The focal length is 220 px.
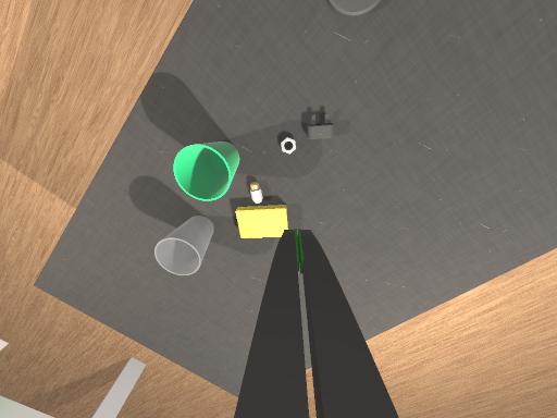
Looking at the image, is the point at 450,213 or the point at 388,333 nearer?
the point at 450,213

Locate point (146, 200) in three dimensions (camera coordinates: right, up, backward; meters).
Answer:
(-0.292, 0.018, -0.479)

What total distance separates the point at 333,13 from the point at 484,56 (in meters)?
0.237

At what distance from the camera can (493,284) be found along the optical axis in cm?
136.5

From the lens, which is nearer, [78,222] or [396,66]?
[396,66]

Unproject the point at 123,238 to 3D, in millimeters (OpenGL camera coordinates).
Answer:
(-380, -73, -531)

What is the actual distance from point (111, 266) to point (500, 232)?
36.18 inches

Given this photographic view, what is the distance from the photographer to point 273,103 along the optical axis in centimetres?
37.6

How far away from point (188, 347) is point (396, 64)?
2.989 feet

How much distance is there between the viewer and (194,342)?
0.695 metres

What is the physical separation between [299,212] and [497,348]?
7.303ft

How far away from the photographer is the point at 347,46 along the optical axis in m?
0.333

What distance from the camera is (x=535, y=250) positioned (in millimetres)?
464

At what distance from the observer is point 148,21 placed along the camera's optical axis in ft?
2.961

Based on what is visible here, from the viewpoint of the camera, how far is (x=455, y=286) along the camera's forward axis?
1.711 feet

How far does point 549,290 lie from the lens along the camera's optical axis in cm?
135.2

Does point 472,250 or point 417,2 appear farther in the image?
point 472,250
